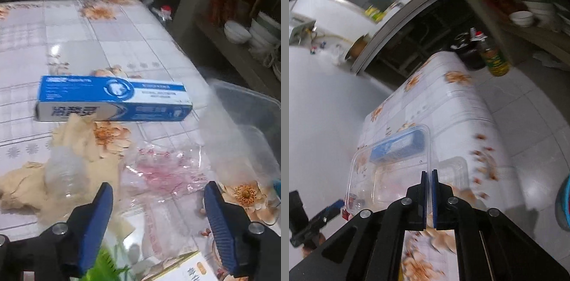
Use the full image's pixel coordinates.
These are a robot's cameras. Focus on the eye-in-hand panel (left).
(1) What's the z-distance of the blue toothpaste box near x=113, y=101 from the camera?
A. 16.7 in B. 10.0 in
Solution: B
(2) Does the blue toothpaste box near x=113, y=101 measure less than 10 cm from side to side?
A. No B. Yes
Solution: B
